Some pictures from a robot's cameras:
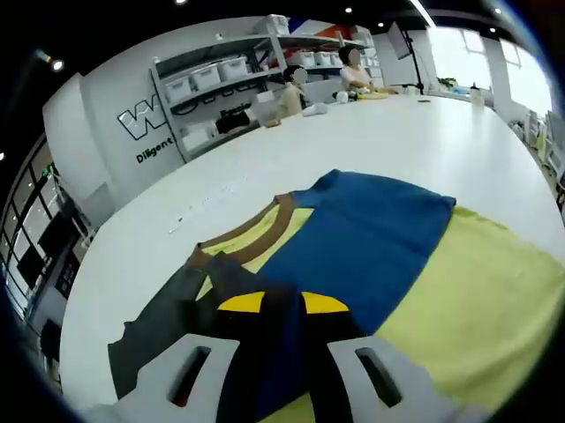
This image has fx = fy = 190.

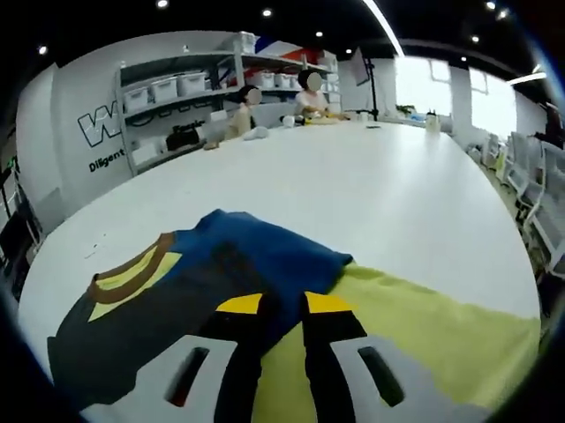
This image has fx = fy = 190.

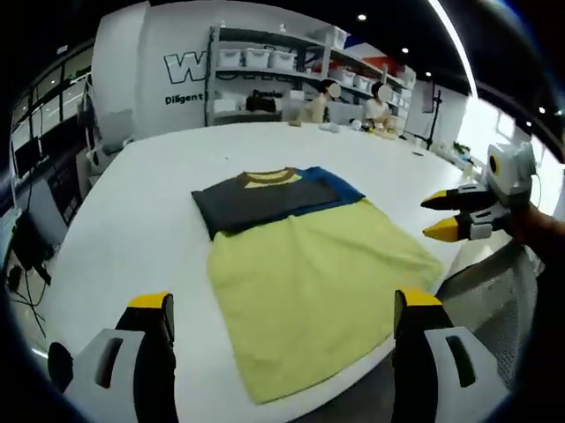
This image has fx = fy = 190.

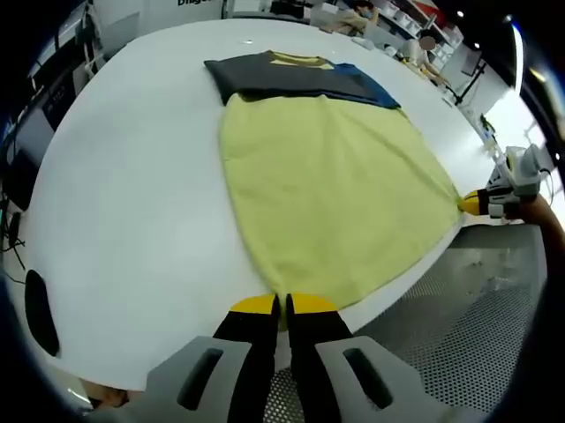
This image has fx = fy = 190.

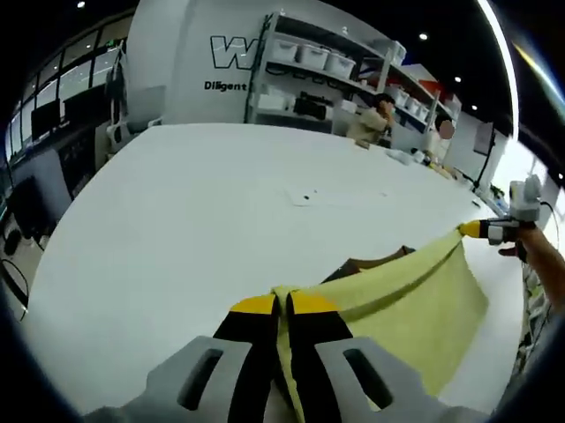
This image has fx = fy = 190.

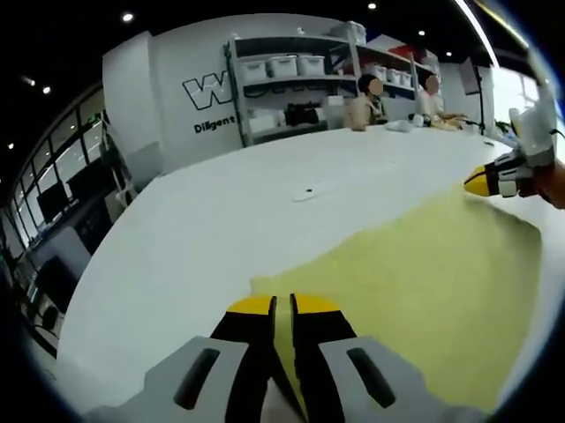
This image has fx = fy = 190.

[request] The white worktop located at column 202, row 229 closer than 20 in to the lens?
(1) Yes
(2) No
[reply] 1
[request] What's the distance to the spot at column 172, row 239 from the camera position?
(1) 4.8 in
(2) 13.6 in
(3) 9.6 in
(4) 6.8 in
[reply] 3
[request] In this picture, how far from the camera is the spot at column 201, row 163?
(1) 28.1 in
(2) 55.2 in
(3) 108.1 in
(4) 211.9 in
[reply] 1
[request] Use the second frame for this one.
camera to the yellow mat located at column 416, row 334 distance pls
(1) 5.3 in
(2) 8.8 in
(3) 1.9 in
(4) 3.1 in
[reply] 4
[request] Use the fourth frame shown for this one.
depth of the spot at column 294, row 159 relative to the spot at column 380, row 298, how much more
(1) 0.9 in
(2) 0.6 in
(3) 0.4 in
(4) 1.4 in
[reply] 4
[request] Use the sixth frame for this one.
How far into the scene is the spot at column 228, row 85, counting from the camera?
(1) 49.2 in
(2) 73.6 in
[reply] 2
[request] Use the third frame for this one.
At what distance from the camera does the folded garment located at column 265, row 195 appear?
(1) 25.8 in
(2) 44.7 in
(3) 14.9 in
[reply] 3
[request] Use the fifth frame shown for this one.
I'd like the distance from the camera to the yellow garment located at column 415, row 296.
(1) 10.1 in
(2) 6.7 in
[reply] 2
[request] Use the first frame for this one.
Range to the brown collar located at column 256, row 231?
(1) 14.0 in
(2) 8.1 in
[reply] 2
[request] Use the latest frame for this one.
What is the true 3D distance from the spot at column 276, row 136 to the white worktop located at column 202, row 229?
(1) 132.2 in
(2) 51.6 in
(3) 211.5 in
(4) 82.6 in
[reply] 4
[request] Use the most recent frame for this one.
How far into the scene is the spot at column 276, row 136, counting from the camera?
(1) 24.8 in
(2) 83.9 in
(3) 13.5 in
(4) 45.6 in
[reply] 2
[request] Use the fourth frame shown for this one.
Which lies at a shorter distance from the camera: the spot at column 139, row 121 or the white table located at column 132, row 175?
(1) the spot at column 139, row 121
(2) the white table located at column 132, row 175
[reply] 2
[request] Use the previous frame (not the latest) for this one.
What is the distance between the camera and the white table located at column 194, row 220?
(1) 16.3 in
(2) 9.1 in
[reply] 2
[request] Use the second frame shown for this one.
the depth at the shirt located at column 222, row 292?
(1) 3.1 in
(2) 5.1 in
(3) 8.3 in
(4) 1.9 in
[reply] 2
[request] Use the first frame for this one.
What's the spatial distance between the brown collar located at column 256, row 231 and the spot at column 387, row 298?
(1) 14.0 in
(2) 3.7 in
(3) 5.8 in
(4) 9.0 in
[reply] 3
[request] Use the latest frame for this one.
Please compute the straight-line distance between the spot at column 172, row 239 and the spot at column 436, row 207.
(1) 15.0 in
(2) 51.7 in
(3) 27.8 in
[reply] 1
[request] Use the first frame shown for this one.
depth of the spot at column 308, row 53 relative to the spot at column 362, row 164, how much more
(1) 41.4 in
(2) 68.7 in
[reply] 2
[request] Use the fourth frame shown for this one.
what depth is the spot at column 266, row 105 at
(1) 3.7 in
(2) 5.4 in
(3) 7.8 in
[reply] 3
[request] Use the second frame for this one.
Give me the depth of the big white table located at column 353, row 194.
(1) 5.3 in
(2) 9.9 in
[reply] 2
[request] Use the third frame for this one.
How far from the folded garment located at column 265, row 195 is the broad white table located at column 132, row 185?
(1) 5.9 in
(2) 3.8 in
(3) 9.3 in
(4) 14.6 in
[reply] 4
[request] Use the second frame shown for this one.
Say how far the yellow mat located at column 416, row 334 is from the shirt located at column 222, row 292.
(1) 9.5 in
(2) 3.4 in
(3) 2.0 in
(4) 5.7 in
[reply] 4
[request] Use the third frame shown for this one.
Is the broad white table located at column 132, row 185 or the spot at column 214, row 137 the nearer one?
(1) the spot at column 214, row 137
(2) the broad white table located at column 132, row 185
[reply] 2
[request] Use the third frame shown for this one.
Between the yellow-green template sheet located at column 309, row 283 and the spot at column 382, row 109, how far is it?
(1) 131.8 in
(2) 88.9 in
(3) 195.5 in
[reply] 2
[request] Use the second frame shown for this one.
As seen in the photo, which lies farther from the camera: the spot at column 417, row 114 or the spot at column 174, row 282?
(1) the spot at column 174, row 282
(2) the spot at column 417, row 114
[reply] 2
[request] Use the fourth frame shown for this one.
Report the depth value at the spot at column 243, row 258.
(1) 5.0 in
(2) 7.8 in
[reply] 1
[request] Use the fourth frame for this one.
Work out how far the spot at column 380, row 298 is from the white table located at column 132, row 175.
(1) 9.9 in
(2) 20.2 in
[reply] 1
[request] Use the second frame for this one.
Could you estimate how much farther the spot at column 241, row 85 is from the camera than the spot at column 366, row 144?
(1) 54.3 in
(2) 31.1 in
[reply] 1
